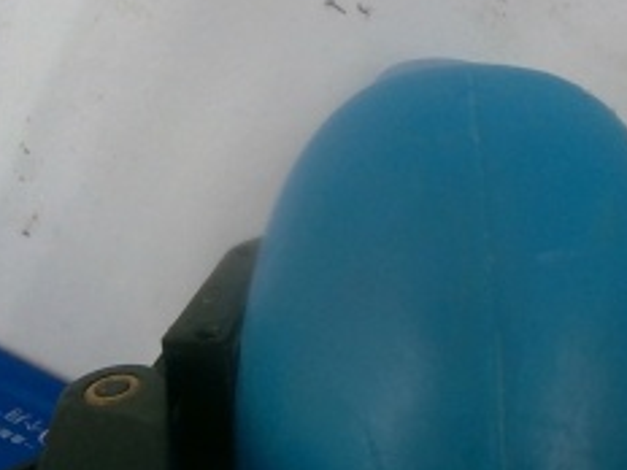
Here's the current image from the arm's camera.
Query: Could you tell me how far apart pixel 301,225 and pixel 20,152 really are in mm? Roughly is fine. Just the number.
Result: 186
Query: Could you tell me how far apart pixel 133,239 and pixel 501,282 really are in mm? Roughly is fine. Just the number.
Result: 189
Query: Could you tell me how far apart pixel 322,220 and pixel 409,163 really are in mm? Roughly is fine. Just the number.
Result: 14
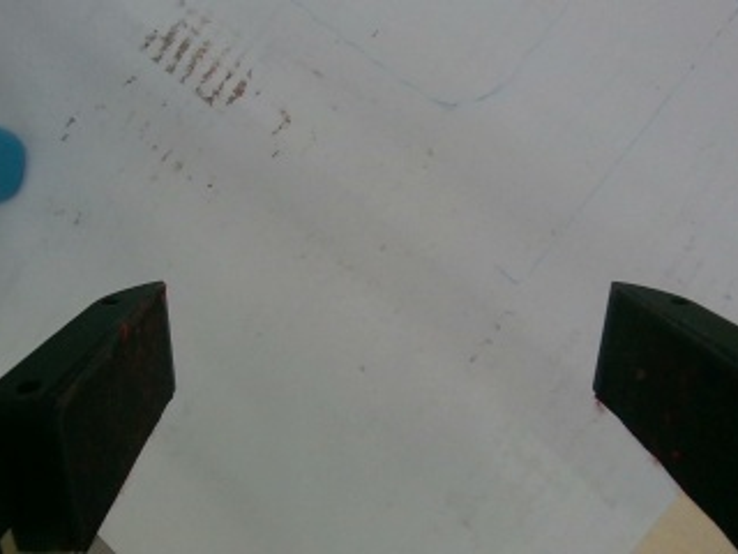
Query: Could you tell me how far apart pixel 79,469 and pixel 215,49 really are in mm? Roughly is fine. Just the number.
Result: 303
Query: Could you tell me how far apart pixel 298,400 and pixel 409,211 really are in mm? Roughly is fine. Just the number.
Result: 126
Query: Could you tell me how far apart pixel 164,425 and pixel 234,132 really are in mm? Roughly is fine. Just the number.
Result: 180
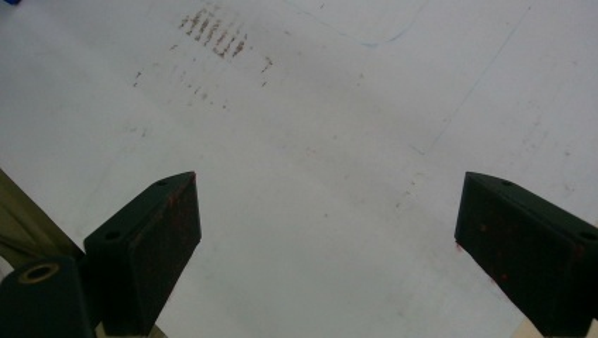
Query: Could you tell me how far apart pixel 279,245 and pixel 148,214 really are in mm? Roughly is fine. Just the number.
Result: 209
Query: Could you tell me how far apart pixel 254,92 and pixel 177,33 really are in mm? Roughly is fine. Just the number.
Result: 112
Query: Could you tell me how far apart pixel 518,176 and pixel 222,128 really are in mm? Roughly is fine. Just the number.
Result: 260
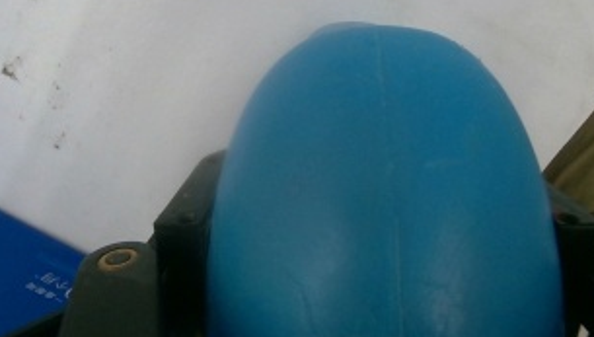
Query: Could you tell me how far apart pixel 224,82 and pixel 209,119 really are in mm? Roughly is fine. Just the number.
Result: 21
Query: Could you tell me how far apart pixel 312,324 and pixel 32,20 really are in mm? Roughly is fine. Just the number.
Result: 220
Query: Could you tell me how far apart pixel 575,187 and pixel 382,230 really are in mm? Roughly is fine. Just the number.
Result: 349
